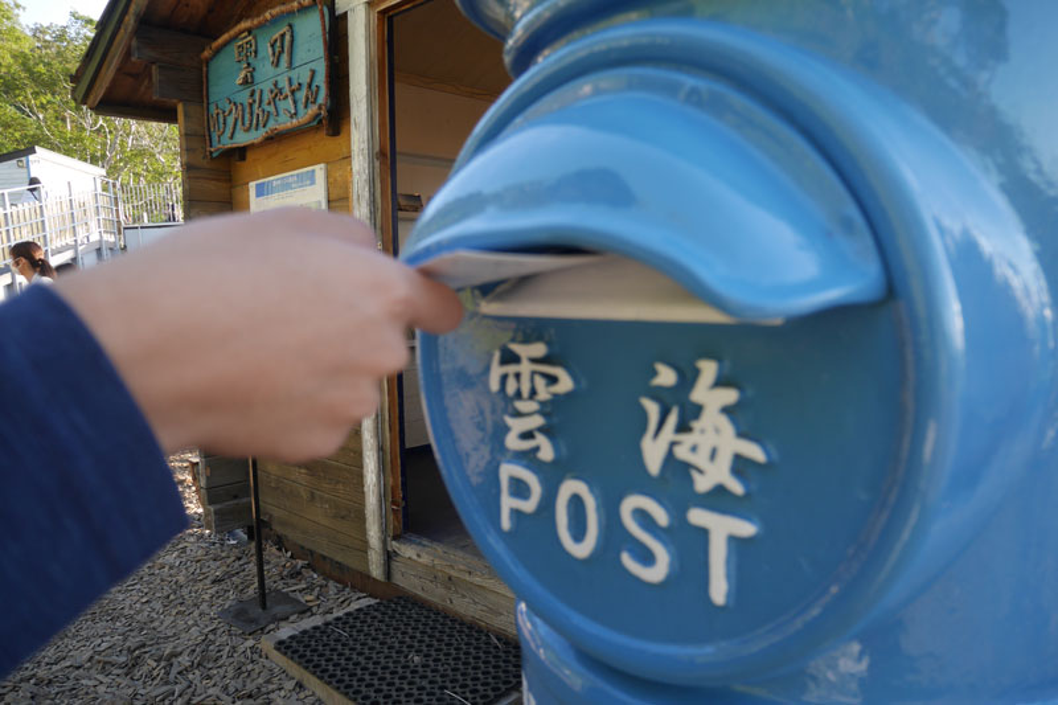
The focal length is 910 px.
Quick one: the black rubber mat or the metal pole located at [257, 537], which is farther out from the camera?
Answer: metal pole
